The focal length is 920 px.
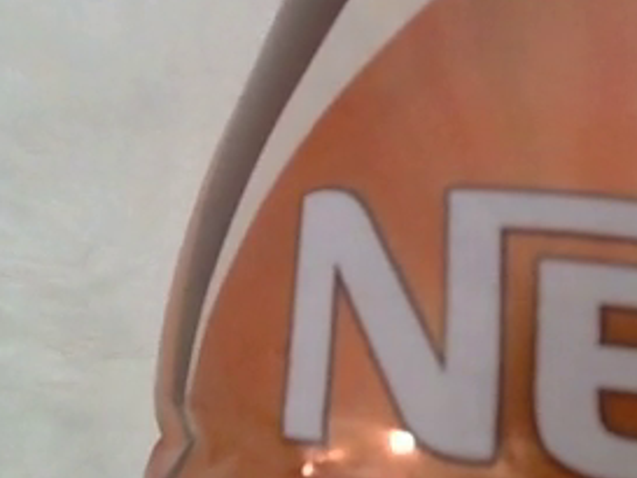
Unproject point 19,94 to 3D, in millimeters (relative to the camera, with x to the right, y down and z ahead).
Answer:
(-65, -32, 214)

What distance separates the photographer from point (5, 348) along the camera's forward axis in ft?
0.667

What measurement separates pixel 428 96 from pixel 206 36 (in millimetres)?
161

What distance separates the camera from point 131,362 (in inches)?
7.86

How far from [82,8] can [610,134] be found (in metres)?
0.182

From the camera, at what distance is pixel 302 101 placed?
0.064 meters

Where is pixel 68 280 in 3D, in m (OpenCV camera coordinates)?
(-0.052, 0.009, 0.205)

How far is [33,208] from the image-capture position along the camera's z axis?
0.209 m

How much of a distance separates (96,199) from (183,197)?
1.9 centimetres

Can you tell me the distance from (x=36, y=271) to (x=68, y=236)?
10 mm

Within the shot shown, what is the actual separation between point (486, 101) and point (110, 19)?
0.173 meters

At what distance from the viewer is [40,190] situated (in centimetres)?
20.9

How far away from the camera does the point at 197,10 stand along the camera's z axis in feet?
0.701

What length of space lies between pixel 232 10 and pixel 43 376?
90 millimetres

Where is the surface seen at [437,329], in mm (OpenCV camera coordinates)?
(7, 5, 54)

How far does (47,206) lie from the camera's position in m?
0.208

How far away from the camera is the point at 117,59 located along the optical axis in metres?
0.213

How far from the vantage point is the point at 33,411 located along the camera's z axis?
0.656 feet
